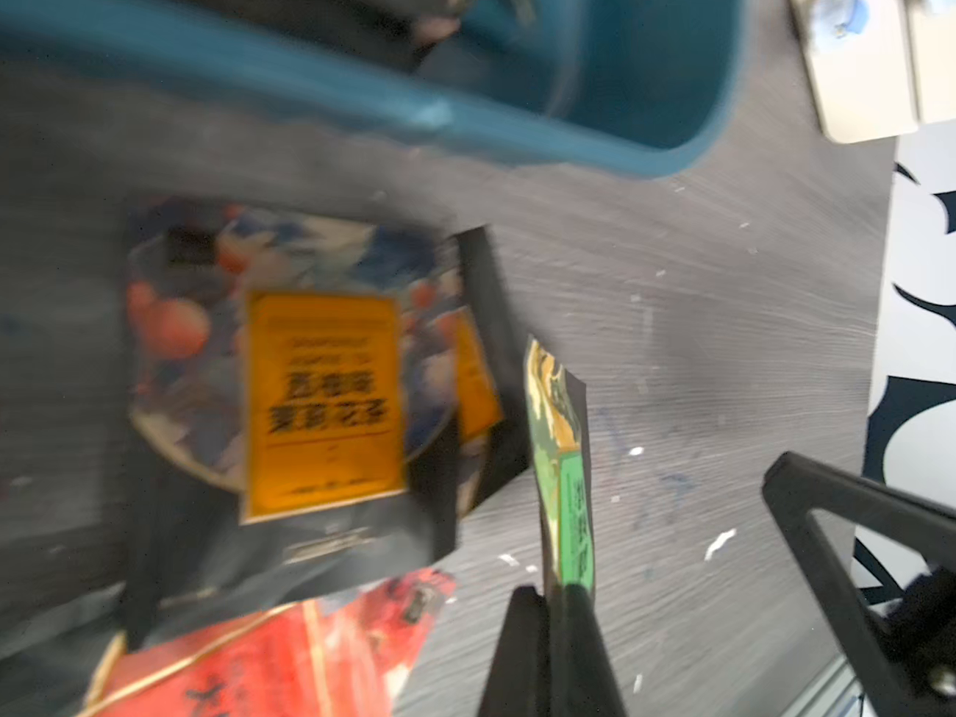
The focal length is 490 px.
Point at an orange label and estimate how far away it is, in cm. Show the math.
Location: (323, 343)
Endpoints: (247, 406), (402, 408)
Size in pixels = √((402 − 247)² + (408 − 406)²) = 155 px
Physical size ≈ 3.6 cm
Distance = focal length × physical size / size in pixels = 490 × 3.6 / 155 = 11.4 cm
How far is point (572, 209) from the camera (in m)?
0.194
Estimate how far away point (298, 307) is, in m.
0.118
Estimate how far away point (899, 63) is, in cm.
29.9
